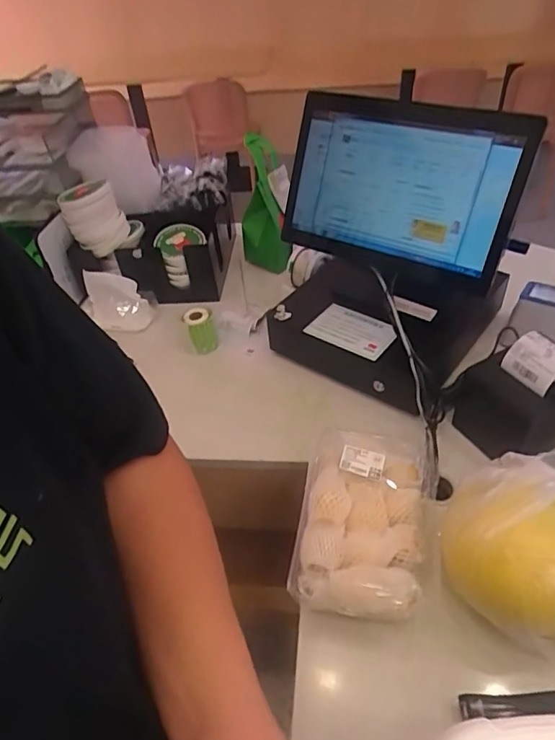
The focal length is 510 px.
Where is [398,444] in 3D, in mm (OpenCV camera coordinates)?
(174, 107, 734)

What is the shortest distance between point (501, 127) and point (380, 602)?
54.6 cm

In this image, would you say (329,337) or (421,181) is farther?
(329,337)

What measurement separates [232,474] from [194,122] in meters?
1.516

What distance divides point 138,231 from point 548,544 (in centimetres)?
83.8

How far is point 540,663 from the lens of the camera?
580mm

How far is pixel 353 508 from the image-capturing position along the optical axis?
69.0cm

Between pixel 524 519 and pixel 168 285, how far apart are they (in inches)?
29.21

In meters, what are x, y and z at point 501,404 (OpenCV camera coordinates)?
(0.322, 0.049, 0.735)

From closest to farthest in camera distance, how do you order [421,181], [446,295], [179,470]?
[179,470] → [421,181] → [446,295]

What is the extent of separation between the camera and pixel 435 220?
0.707 metres

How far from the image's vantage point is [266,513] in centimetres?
91.3

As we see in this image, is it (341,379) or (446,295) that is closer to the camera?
(446,295)

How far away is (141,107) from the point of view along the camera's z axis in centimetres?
191.6

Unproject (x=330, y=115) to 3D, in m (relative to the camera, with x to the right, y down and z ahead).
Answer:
(0.069, -0.332, 0.667)

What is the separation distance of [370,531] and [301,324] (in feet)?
1.198

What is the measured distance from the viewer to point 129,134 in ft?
3.213

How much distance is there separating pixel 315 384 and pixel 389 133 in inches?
16.47

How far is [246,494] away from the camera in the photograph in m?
0.875

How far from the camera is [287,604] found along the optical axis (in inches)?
45.51

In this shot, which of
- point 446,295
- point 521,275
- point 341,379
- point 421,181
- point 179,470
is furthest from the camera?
point 521,275

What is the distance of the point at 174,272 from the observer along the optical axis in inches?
38.98
